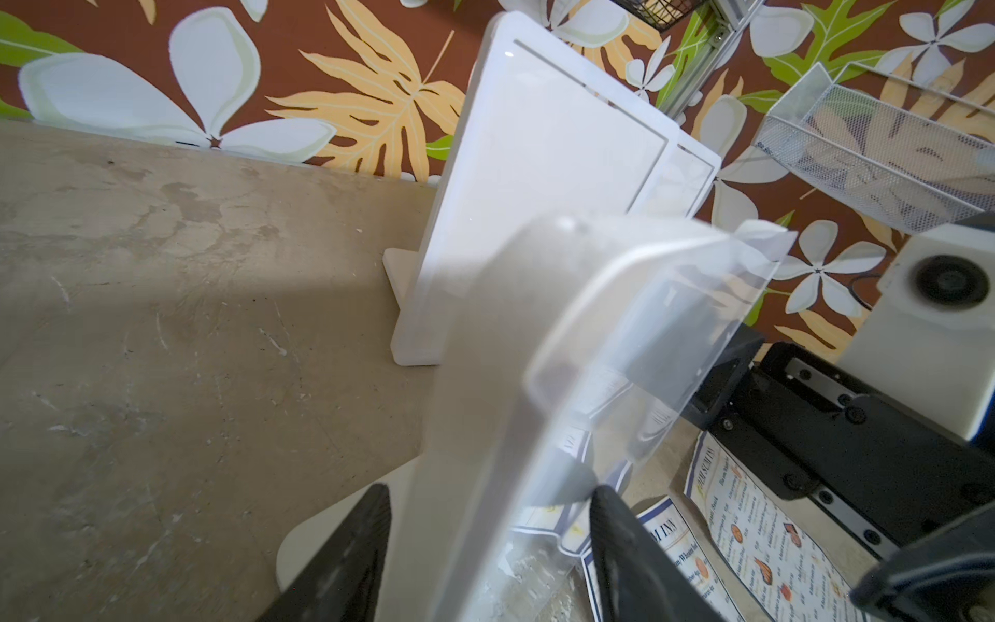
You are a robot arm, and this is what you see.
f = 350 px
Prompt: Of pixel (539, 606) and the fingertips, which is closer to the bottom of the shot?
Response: pixel (539, 606)

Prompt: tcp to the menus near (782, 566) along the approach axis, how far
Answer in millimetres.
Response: 129 millimetres

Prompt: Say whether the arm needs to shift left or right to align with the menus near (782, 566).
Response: right

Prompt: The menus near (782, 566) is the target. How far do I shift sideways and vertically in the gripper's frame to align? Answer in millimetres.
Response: right 275 millimetres and down 269 millimetres

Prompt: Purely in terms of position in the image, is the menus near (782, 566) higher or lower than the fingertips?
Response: lower

